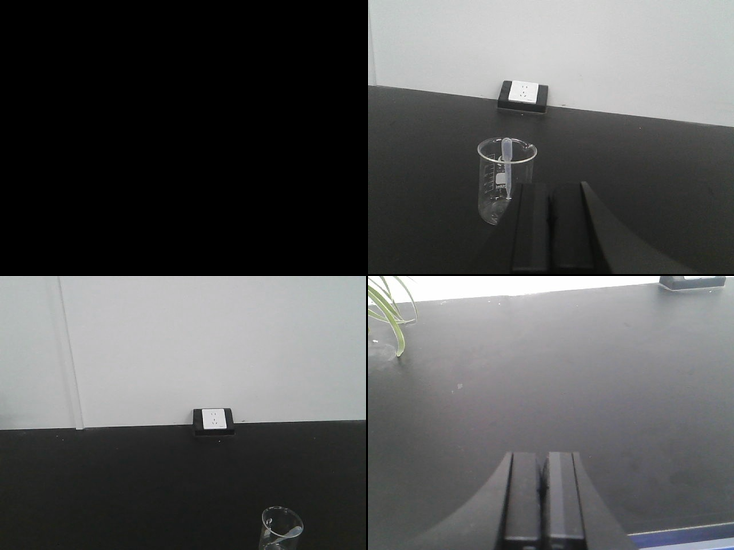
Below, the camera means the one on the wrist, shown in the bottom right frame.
- 3D distance between the spot at (450, 297) and the blue strip at (689, 537) (m): 0.795
- the blue strip at (689, 537) camera range (m): 0.245
- which farther the spot at (450, 297) or the spot at (663, 469): spot at (450, 297)
- true distance the spot at (427, 499) to the spot at (586, 431) (m): 0.186
- farthest of the spot at (427, 499) and the spot at (692, 340): spot at (692, 340)
- deeper object, the spot at (459, 319) vs the spot at (586, 431): spot at (459, 319)
